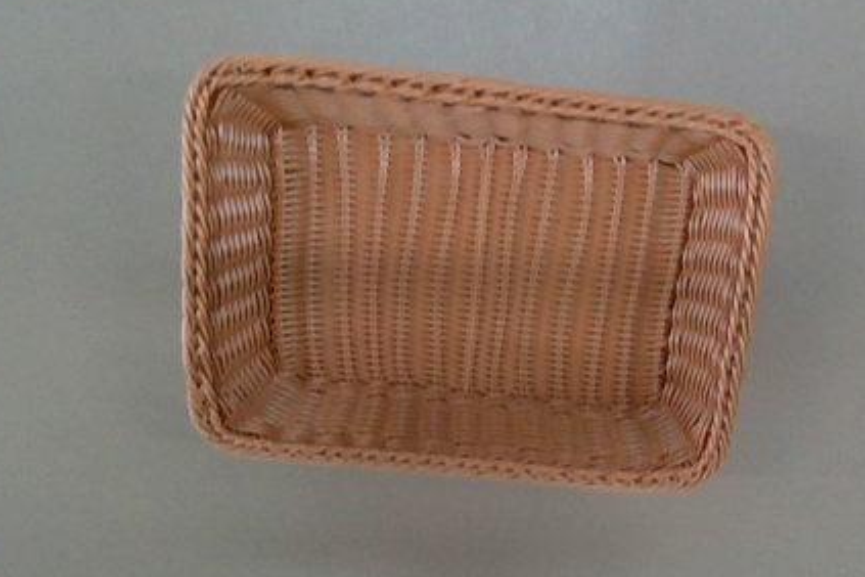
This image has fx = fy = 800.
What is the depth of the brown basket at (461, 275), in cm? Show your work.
Actual size ≈ 34.2 cm
Opposite edges: (184, 246), (751, 309)
Size in the image = √((751 - 184)² + (309 - 246)²) = 570 px
Distance = focal length · actual size / size in the image = 800 · 34.2 / 570 = 48.0 cm
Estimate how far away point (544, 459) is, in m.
0.52
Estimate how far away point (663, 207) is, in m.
0.52
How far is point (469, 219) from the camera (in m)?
0.52
